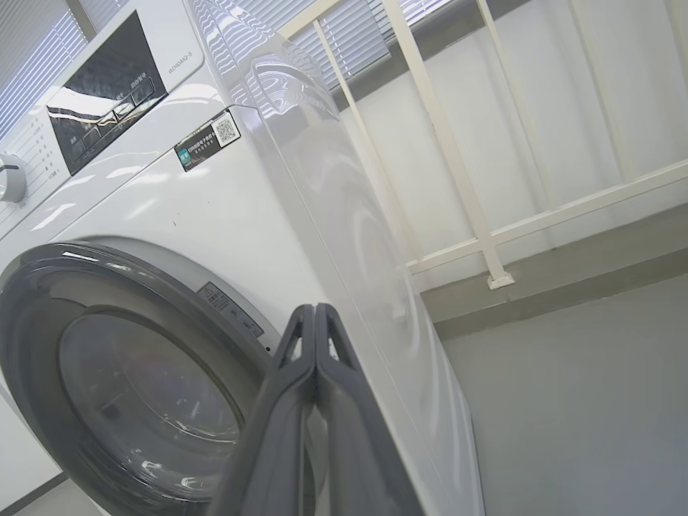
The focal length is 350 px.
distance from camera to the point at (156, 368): 450mm
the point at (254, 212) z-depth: 299mm
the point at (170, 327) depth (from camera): 323mm
